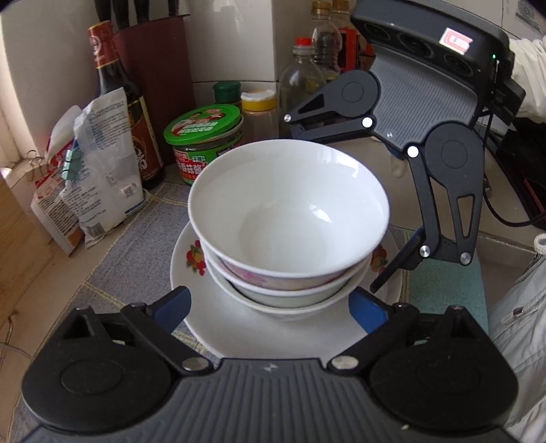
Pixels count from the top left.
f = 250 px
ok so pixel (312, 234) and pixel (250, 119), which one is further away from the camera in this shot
My answer is pixel (250, 119).
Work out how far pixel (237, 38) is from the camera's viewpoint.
It's roughly 11.6 inches from the lens.
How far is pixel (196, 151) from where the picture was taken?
11.2 inches or so.
